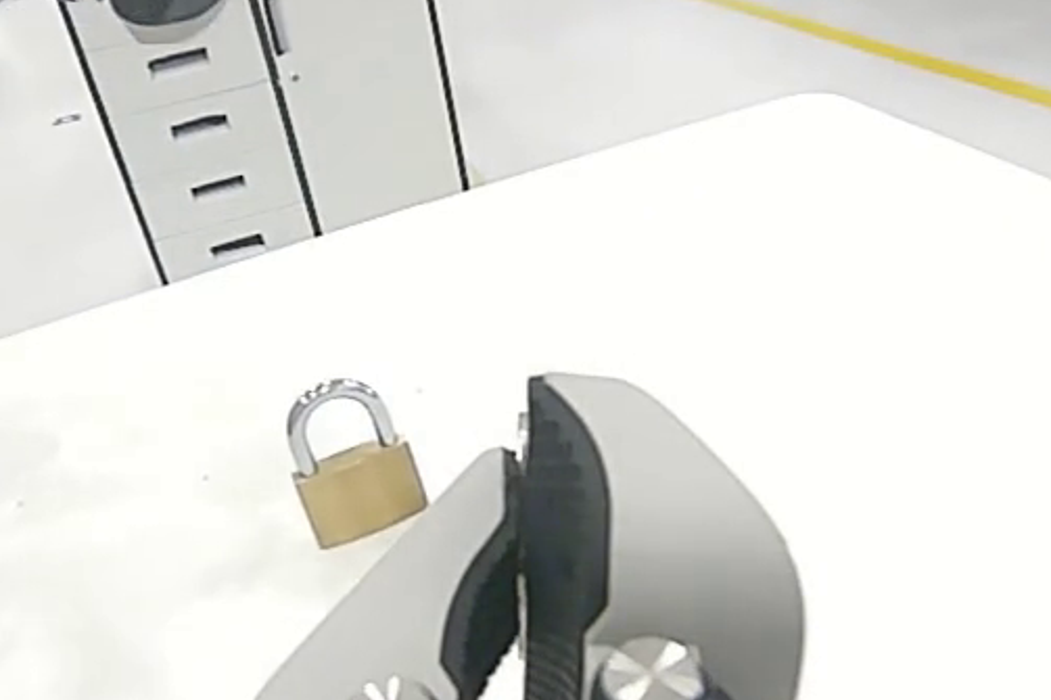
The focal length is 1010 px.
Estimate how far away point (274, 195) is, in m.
1.936
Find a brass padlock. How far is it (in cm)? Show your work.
Position in the image: (362, 492)
Endpoints: (296, 479), (397, 438)
Size in the image = √((397 - 296)² + (479 - 438)²) = 109 px
True size ≈ 4.1 cm
Depth = focal length · true size / size in the image = 1010 · 4.1 / 109 = 38.0 cm
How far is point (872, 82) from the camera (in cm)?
305.3
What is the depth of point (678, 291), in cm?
48.0
